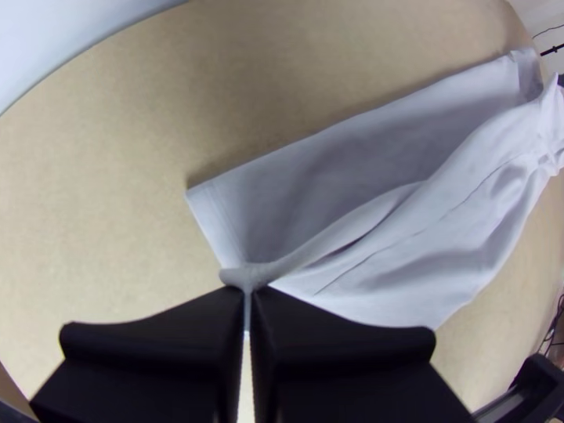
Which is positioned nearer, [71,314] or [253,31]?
[71,314]

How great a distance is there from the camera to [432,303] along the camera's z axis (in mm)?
213

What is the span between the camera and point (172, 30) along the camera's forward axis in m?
0.159

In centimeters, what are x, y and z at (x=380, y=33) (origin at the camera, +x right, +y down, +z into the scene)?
(10.0, -16.9, 20.6)

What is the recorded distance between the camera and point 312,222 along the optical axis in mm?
171

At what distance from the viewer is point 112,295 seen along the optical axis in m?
0.152

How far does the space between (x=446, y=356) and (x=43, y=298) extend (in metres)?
0.394

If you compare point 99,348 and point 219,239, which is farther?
point 219,239

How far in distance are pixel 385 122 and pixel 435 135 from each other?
55 mm

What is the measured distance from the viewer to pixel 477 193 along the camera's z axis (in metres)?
0.216

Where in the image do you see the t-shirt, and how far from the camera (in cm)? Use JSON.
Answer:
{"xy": [421, 219], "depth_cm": 20.8}

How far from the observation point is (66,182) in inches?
5.61

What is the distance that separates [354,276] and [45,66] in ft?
1.000

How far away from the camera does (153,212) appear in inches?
6.29

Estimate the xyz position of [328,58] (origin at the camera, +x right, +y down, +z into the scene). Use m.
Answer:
(0.041, -0.122, 0.191)

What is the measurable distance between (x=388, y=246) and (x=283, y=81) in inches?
5.88

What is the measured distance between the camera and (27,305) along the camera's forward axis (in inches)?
5.15

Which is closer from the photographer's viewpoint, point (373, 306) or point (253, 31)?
point (253, 31)
